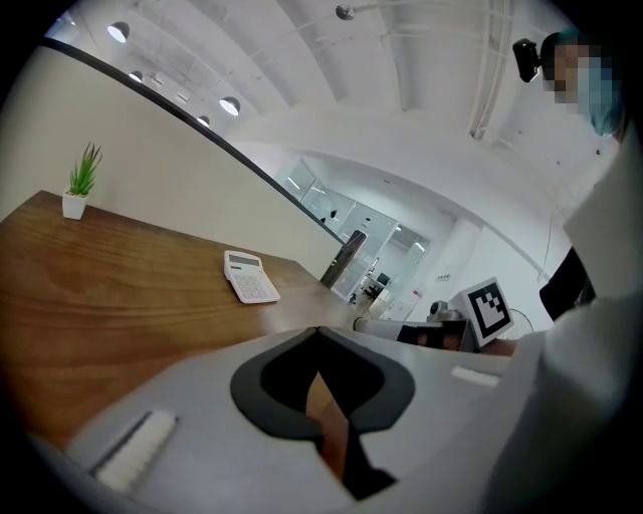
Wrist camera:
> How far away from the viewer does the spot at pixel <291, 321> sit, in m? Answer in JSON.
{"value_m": 0.328}
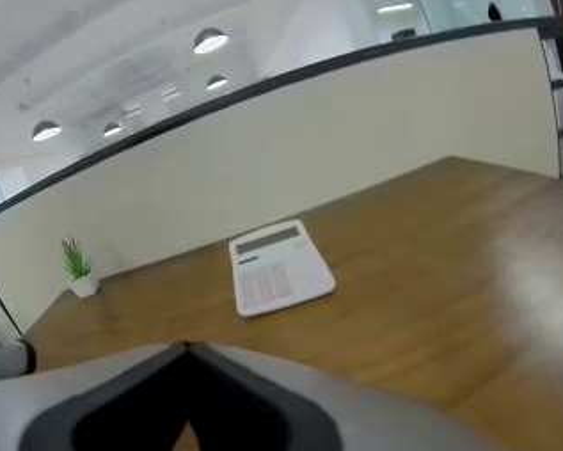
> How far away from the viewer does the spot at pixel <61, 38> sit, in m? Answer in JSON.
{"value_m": 2.386}
